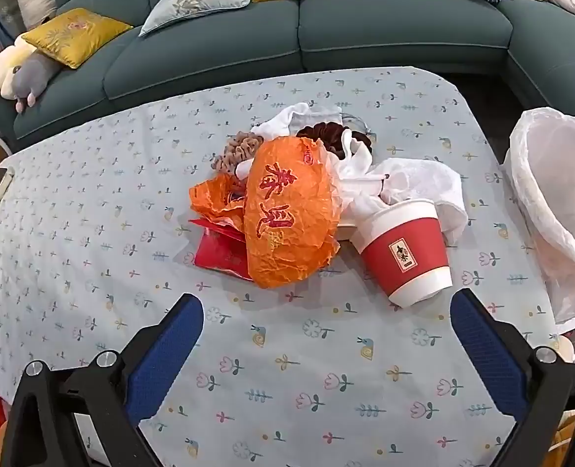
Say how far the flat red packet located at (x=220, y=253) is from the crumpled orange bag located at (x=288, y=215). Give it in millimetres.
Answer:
103 mm
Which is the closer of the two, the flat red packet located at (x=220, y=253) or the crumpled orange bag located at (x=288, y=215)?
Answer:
The crumpled orange bag
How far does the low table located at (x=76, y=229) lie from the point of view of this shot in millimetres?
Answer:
388 mm
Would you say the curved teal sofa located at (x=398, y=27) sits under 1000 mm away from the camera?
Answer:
Yes
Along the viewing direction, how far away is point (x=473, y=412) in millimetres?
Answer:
193 mm
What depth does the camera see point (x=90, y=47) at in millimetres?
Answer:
904 mm
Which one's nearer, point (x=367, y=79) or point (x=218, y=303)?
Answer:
Point (x=218, y=303)
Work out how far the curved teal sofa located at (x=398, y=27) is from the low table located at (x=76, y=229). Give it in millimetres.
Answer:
900 mm
